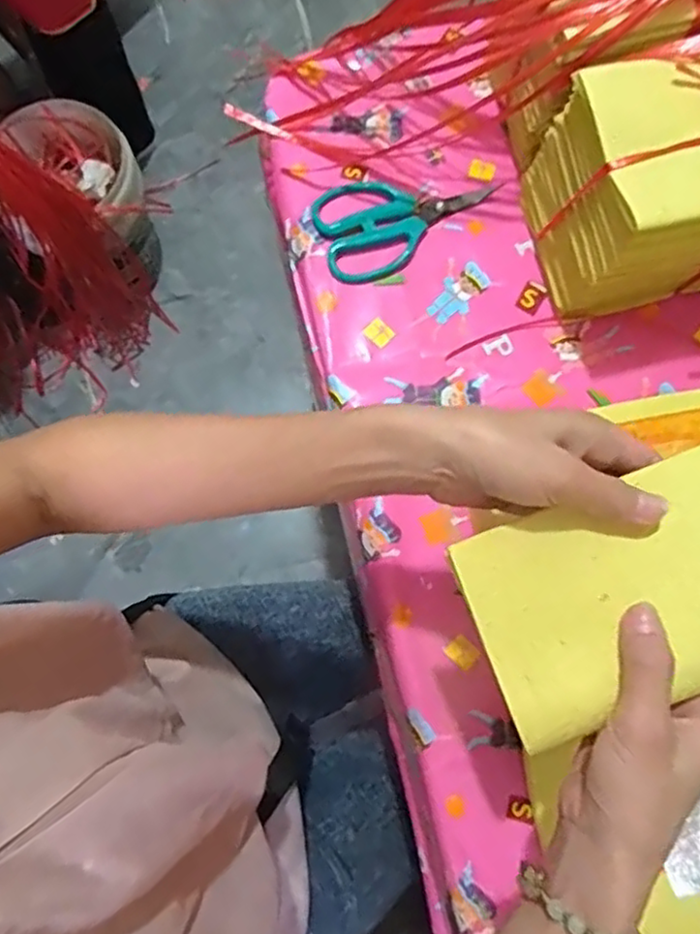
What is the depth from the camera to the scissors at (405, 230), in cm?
54.8
